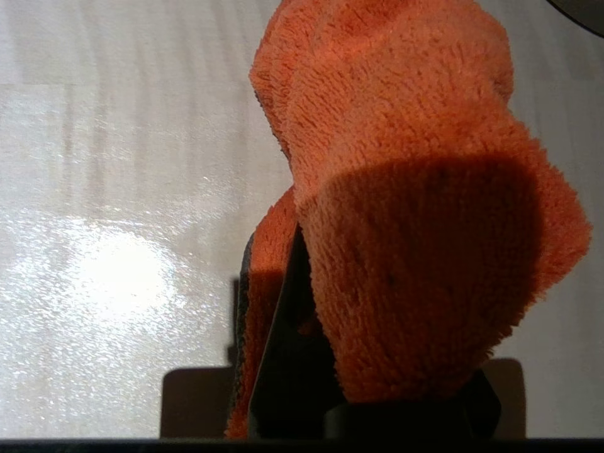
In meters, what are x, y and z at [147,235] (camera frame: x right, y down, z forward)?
(-0.046, 0.003, 0.124)

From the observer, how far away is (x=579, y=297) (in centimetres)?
14.0

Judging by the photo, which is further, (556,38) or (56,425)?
(556,38)

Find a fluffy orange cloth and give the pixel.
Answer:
[412,189]

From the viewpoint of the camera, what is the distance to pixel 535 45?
151mm

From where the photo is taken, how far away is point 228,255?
128mm

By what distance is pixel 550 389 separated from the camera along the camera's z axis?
0.444 ft

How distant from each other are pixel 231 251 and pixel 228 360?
0.111 feet

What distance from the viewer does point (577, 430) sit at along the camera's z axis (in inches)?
5.30

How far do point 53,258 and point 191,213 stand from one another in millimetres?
40

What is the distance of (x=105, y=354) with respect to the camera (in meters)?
0.12

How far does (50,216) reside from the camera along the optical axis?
0.12 meters

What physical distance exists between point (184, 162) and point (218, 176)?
0.01m

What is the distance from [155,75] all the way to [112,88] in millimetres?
13

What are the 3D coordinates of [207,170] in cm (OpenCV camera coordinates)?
(-2.9, -1.8, 12.9)

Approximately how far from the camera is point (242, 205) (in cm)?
13.0

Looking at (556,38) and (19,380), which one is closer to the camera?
(19,380)
